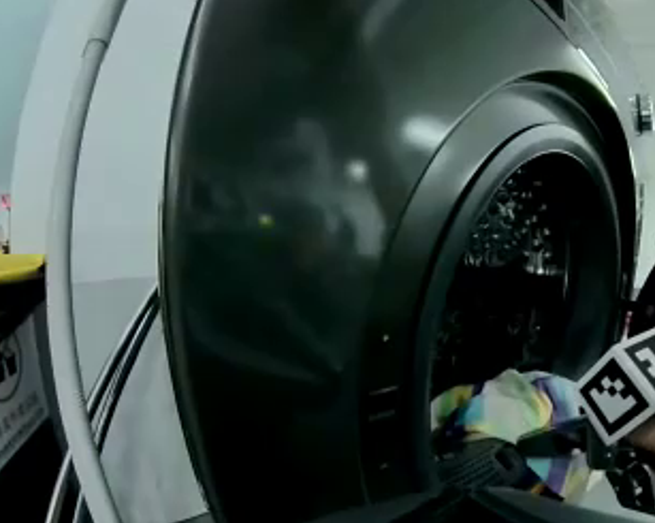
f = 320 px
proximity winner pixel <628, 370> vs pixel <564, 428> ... pixel <628, 370>
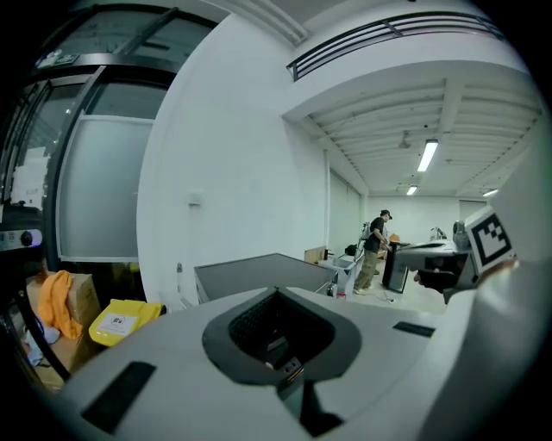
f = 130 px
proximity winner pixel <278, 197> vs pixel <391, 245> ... pixel <278, 197>
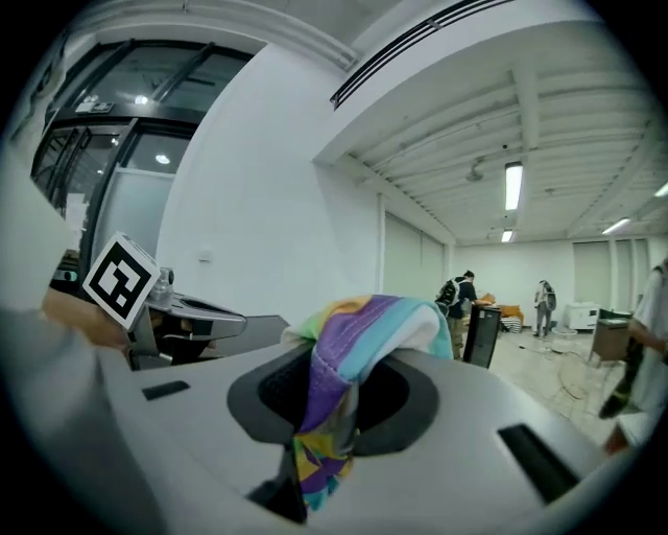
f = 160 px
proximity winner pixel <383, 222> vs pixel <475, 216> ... pixel <383, 222>
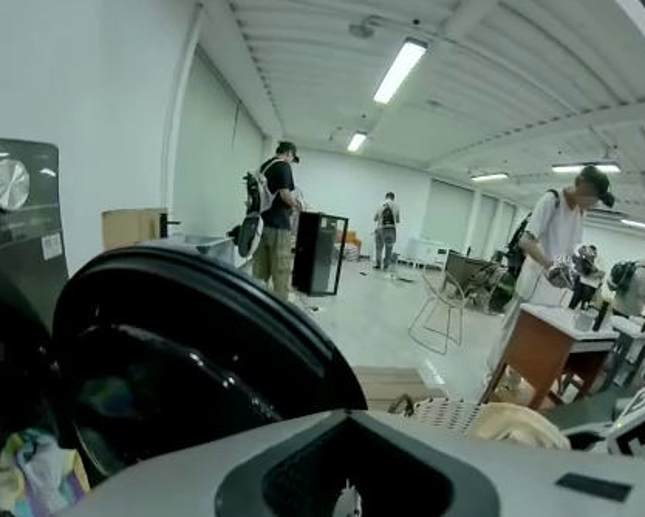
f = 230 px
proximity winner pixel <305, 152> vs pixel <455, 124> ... pixel <455, 124>
